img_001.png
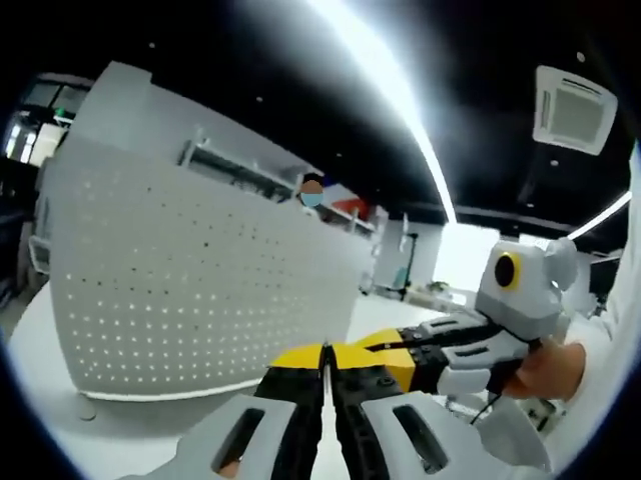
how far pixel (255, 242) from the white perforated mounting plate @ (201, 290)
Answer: 4.6 inches
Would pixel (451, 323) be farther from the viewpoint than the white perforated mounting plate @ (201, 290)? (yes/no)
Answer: No
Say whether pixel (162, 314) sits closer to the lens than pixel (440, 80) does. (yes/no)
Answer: Yes
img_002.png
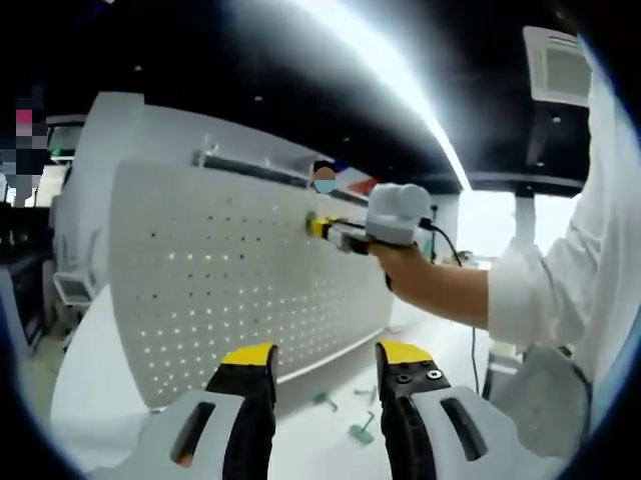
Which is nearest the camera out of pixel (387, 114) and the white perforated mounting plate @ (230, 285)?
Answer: The white perforated mounting plate @ (230, 285)
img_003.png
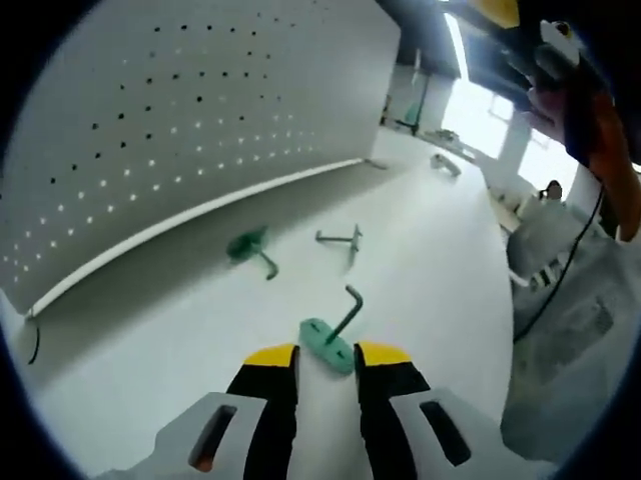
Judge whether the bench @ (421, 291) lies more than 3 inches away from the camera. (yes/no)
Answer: Yes
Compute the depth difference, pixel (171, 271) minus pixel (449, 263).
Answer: -3.0 inches
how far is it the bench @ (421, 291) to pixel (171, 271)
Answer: 8.8 inches
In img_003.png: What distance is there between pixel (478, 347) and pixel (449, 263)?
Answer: 4.4 inches
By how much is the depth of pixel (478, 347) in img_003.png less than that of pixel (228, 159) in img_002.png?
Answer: 74.4 inches
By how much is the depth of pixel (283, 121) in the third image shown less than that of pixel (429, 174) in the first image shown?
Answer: 129.8 inches
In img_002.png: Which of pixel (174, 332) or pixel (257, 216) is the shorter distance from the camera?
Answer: Pixel (174, 332)
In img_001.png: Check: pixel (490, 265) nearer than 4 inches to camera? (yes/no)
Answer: No
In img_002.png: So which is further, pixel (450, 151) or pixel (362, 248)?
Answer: Pixel (450, 151)
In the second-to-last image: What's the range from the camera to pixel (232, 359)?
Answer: 3.2 inches
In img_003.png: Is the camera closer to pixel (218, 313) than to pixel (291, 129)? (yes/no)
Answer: Yes
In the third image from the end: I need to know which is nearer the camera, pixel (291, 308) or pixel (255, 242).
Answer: Pixel (255, 242)
